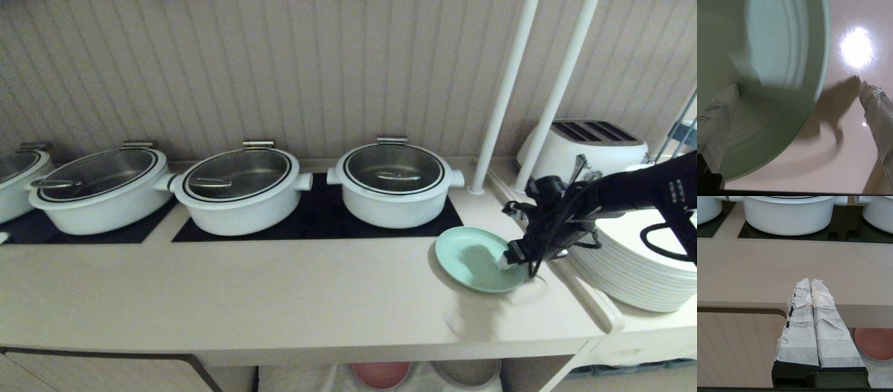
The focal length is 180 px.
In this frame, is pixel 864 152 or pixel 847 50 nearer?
pixel 847 50

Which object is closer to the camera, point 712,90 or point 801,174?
point 712,90

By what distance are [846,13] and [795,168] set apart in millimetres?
125

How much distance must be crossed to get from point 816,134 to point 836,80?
0.152 feet

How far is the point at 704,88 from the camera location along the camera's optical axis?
0.126 m

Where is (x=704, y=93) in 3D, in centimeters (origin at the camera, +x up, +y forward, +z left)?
(0.3, 12.8, 6.8)

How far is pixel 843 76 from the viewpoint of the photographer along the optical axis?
12.6cm

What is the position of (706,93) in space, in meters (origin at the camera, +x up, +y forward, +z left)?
(0.004, 0.128, 0.066)

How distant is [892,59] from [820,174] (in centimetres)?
11.0

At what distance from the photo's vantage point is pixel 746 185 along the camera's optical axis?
0.518 feet

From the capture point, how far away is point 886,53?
119 millimetres

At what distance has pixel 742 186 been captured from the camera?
0.158m

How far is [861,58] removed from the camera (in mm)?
121

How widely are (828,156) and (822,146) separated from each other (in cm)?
1.2

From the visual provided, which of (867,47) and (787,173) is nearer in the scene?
(867,47)

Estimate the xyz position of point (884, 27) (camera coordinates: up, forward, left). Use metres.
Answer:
(0.045, 0.113, -0.056)

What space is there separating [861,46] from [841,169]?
4.11 inches

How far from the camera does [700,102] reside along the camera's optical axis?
131 mm

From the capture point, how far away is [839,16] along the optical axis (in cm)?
11.0

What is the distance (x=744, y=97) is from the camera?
0.418ft
